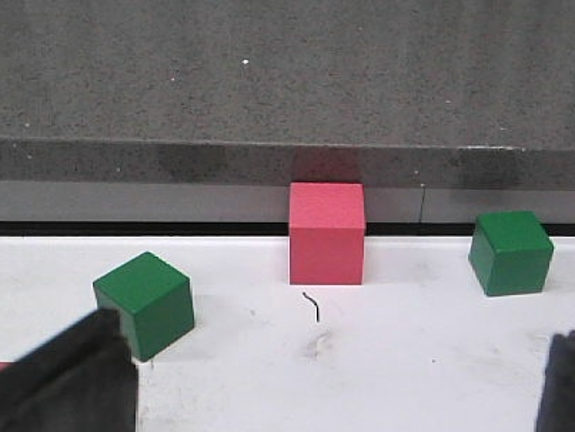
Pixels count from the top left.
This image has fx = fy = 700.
### What is the distance between the surface at (74, 178) and the surface at (87, 278), measured point to point?
A: 39.2cm
B: 8.4cm
C: 84.6cm
D: 18.2cm
B

### Distance of the surface at (440, 43) relative to the surface at (480, 141)?
A: 34.1cm
B: 20.3cm
B

### Pick the farther one: the surface at (440, 43) or the surface at (480, 141).
A: the surface at (440, 43)
B: the surface at (480, 141)
A

### How far does the surface at (522, 257) sit from the surface at (291, 305)?
A: 11.8cm
B: 4.7cm
C: 18.6cm
D: 7.5cm
C

### Estimate depth: the surface at (74, 178).
A: 34.4cm
B: 60.2cm
C: 105.5cm
B

### Which is farther out, the surface at (177, 110) or the surface at (522, 257)?
A: the surface at (522, 257)
B: the surface at (177, 110)
B

